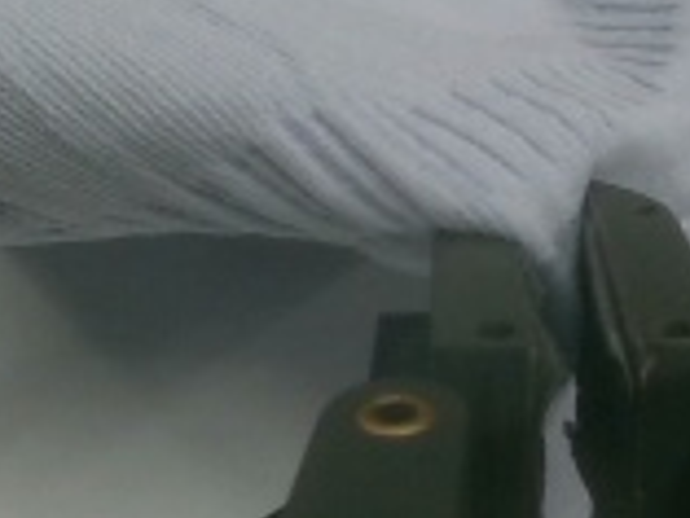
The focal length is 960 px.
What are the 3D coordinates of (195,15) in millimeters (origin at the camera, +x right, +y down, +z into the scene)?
(-15, -25, 100)

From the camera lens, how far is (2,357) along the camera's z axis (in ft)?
0.591

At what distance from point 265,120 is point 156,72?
0.038 ft

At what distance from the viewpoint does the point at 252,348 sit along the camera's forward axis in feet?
0.641

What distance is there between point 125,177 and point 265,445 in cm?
9.7

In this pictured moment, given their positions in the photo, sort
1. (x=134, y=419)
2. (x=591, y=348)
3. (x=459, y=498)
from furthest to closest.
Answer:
(x=134, y=419) → (x=591, y=348) → (x=459, y=498)

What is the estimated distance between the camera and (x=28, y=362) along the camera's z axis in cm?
18.1

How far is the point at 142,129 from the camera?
0.096 m

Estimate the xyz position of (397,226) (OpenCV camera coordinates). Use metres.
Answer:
(0.006, -0.004, 0.101)

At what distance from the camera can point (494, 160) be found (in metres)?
0.102

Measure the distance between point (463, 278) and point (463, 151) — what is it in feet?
0.058

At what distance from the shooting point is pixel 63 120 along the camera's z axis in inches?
3.77

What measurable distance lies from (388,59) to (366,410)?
0.050 metres

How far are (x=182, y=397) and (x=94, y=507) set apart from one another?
2.5 centimetres

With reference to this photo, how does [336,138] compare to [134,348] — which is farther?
[134,348]

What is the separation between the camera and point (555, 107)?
0.113 m

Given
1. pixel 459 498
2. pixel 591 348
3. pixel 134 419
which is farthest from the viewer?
pixel 134 419

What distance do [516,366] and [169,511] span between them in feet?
0.368

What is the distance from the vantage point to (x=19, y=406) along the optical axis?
0.581 feet

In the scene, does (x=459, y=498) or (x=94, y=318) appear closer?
(x=459, y=498)

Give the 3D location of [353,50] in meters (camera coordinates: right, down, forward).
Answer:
(0.001, -0.024, 0.108)

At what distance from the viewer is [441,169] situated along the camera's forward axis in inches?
3.90

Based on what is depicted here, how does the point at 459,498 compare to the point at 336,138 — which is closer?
the point at 459,498
